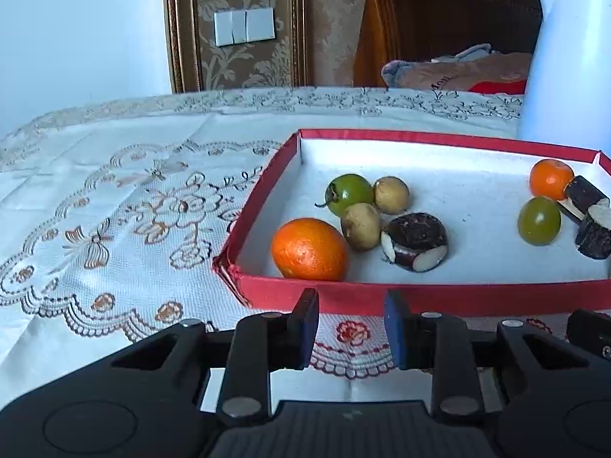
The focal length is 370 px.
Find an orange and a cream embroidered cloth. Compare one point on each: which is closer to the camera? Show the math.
Orange: at (309, 248), depth ≈ 19.8 cm
Cream embroidered cloth: at (94, 221), depth ≈ 26.9 cm
Compare the depths: 19.8 < 26.9
Closer: orange
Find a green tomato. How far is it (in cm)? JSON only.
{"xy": [539, 219], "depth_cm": 24.0}
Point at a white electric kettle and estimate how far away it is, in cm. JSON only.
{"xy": [580, 96], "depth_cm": 34.3}
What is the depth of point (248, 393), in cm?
6.5
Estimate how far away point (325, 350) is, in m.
0.18
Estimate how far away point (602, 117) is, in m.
0.34
